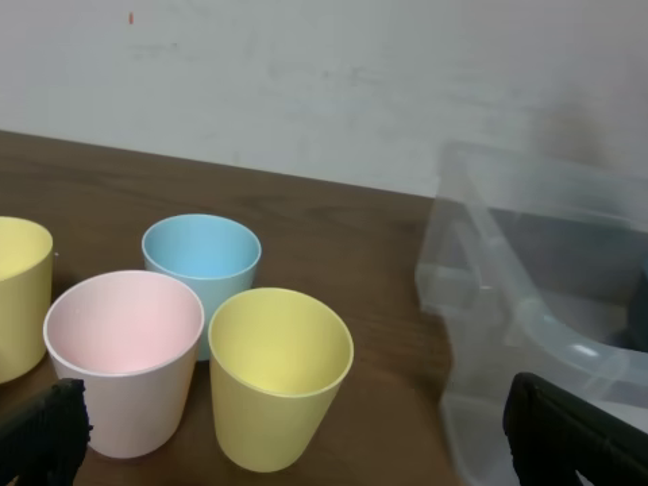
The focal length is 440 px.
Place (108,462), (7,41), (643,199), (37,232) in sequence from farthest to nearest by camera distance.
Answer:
(7,41)
(643,199)
(37,232)
(108,462)

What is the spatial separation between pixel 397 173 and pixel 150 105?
13.37 inches

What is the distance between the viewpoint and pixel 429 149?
1.952 ft

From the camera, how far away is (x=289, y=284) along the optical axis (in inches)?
15.96

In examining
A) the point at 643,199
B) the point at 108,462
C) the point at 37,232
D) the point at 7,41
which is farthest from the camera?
the point at 7,41

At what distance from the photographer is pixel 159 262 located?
0.291 meters

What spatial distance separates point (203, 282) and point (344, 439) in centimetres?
13.5

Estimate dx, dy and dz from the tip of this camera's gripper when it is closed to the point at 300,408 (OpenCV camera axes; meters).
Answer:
(-0.002, 0.043, 0.109)

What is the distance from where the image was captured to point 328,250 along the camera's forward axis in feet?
1.535

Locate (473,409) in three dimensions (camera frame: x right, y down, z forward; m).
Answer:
(0.090, 0.101, 0.272)

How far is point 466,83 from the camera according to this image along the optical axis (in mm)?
551

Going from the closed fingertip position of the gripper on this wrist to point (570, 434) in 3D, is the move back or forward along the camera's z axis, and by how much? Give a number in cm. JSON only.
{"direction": "back", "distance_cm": 1.7}

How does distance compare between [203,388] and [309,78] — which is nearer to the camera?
[203,388]

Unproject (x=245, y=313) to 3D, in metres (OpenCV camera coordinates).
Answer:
(-0.046, 0.041, 0.250)

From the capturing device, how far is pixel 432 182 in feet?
2.036

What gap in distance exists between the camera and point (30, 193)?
0.446 meters

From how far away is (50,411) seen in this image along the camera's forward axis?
0.078 meters

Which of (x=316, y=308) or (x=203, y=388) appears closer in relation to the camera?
(x=316, y=308)

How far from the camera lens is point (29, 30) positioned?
495mm

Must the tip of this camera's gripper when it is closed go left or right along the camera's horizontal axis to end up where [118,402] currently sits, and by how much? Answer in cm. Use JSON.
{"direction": "left", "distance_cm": 8.7}

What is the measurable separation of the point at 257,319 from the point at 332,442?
9.5 cm

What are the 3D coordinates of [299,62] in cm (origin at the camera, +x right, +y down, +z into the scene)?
(-3.1, -21.8, 52.8)

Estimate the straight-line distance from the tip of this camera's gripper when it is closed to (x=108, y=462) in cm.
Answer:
19.9

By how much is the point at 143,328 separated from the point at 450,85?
46.6 cm

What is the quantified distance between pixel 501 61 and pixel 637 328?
329 mm

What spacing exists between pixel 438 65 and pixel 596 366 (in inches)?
17.09

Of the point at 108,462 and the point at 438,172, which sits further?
the point at 438,172
